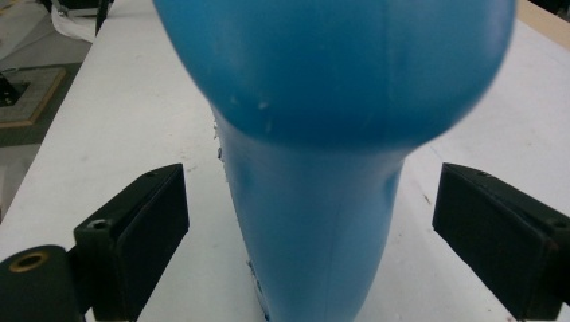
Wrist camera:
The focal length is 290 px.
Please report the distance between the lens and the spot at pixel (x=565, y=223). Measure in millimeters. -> About 65 mm from the camera.
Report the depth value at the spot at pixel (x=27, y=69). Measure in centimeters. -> Approximately 154.0 cm.
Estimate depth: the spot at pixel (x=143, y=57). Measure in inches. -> About 12.5 in from the camera.
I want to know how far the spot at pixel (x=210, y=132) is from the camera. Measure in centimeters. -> Maybe 23.6 cm.
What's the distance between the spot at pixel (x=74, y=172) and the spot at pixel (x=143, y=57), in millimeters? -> That's roughly 161 mm.
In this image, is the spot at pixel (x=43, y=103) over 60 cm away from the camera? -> yes
